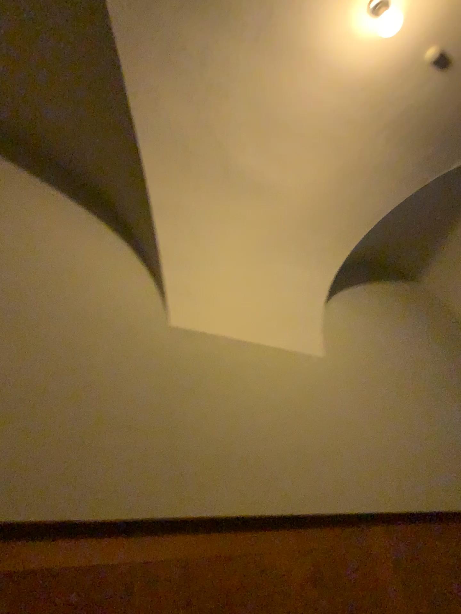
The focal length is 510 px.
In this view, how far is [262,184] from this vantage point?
358 cm

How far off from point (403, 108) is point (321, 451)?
2.43 meters

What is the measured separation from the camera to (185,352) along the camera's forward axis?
10.0 feet

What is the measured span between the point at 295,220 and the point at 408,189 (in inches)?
42.5

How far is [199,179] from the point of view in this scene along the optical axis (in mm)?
3350

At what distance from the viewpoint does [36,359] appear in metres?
2.49

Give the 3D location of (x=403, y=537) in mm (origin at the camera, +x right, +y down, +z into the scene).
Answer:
(1087, 1479, 3215)

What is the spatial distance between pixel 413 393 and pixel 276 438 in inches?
66.7

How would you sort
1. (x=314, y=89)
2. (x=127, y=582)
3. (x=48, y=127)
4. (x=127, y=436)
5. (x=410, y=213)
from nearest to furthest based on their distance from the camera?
1. (x=127, y=582)
2. (x=127, y=436)
3. (x=48, y=127)
4. (x=314, y=89)
5. (x=410, y=213)

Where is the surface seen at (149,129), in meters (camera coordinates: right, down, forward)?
(-0.48, -1.03, 3.09)

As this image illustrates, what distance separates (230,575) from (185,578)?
0.25 m

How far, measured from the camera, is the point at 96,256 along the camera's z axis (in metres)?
3.08

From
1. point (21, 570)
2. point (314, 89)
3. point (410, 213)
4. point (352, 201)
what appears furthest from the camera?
point (410, 213)

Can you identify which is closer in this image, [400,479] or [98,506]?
[98,506]

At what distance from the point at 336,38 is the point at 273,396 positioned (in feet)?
7.38

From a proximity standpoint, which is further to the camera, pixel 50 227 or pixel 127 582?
pixel 50 227

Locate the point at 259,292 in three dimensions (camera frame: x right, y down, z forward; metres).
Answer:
(0.21, -0.06, 3.64)

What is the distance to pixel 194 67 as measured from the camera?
119 inches

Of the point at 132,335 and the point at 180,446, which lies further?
the point at 132,335

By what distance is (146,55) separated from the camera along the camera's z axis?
2.90 metres

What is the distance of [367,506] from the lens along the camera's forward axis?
3.25m

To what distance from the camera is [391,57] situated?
3.32 metres

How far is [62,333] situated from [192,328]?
831 mm
